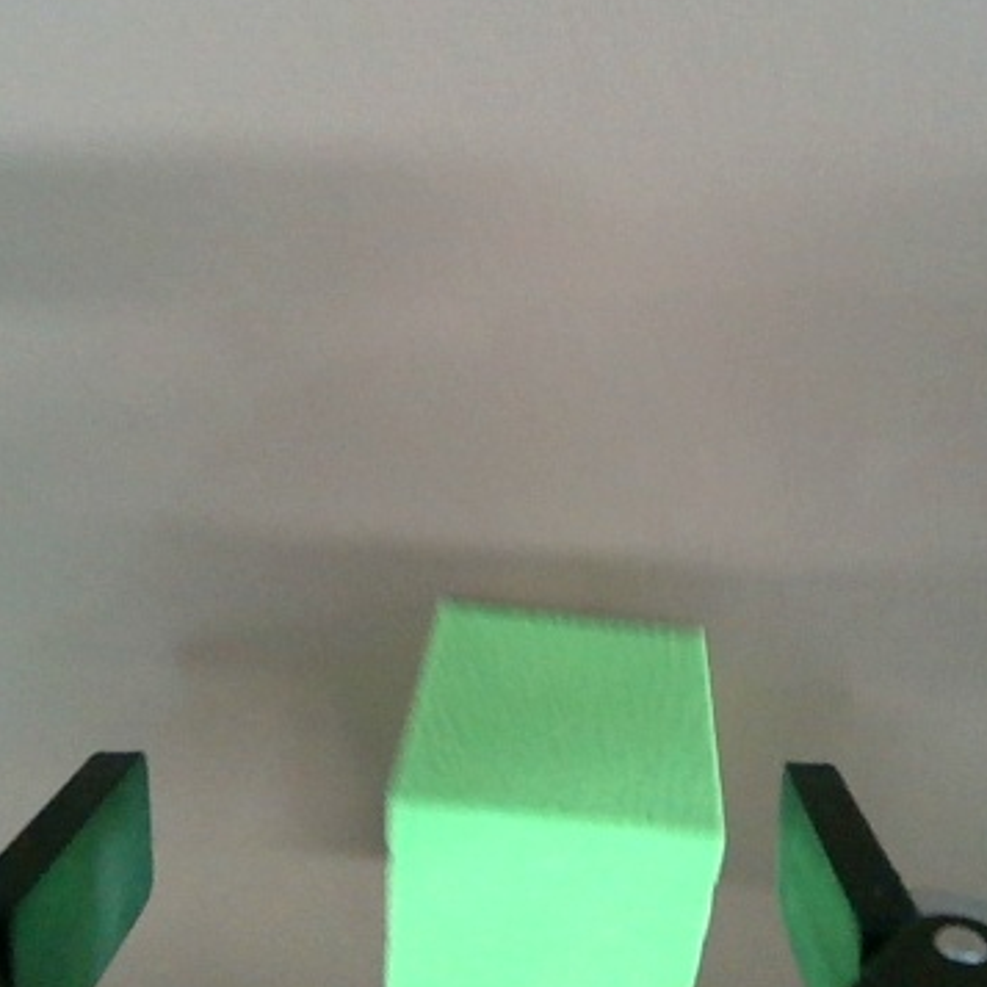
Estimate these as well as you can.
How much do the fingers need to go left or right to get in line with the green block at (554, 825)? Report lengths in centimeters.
1.3 to the right
